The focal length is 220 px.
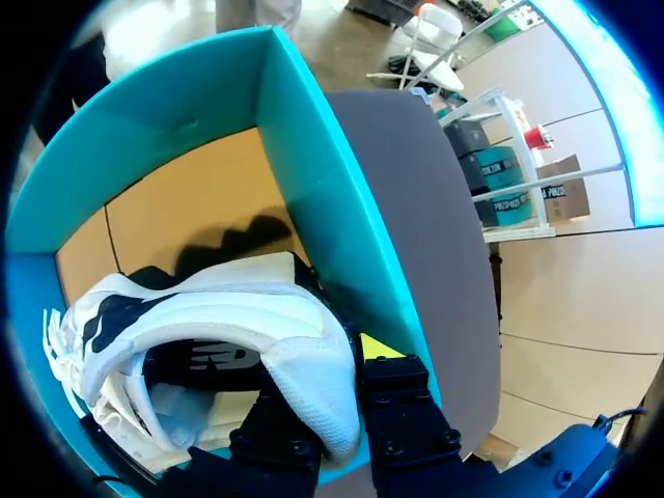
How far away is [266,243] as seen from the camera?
20.8cm

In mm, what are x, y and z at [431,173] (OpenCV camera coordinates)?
(133, -128, 310)

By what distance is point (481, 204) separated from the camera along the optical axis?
3.644 ft

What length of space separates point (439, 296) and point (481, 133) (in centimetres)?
139.5

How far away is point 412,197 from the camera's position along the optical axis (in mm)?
291

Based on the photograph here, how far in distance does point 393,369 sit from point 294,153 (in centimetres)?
14.6

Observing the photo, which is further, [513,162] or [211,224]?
[513,162]

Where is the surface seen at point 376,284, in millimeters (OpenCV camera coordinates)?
(17, 17, 122)

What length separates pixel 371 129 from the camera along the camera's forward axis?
0.271m

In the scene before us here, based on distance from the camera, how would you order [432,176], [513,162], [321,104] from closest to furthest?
1. [321,104]
2. [432,176]
3. [513,162]

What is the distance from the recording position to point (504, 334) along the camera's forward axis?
151.1 cm

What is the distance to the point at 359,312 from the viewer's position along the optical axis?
163 millimetres

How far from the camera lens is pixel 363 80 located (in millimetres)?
1203

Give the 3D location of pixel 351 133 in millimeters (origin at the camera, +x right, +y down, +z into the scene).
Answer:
(6, -161, 258)

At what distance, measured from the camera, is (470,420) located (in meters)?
0.367

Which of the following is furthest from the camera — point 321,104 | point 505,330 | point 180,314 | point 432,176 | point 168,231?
point 505,330

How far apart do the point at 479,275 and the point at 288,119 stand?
388 millimetres

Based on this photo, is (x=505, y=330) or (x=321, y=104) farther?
(x=505, y=330)

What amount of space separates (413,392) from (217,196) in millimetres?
225

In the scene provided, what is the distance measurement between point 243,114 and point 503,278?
1.976 meters

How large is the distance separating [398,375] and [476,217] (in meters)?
0.377

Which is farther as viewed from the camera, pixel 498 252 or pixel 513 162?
pixel 498 252

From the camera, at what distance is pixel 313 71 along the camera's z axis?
1.058m
